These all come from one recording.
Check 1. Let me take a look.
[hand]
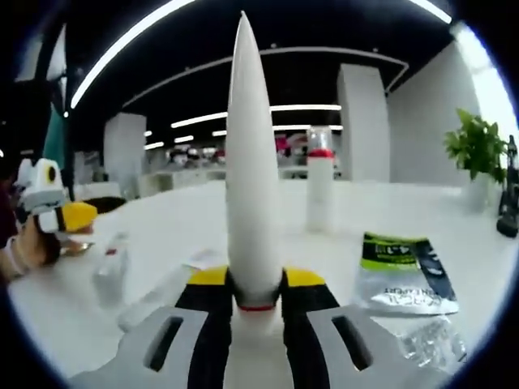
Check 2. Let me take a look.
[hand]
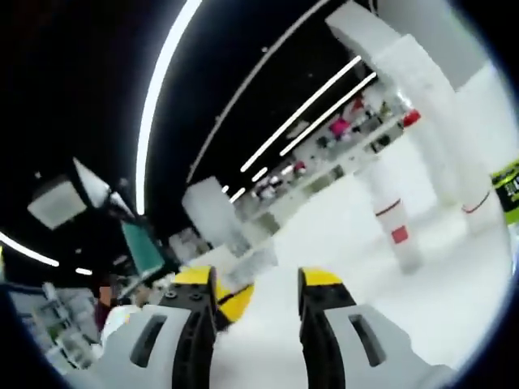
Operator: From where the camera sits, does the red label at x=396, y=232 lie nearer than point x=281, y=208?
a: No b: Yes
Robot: b
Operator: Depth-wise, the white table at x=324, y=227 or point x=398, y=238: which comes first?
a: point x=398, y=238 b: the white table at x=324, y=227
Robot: a
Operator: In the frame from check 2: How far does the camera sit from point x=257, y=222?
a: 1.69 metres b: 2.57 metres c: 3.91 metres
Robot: c
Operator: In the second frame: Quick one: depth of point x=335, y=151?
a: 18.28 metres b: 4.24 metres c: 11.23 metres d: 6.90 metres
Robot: b
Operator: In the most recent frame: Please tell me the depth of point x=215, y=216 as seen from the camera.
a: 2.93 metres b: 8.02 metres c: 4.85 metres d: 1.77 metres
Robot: c
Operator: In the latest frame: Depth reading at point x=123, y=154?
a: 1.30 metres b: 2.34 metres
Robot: b
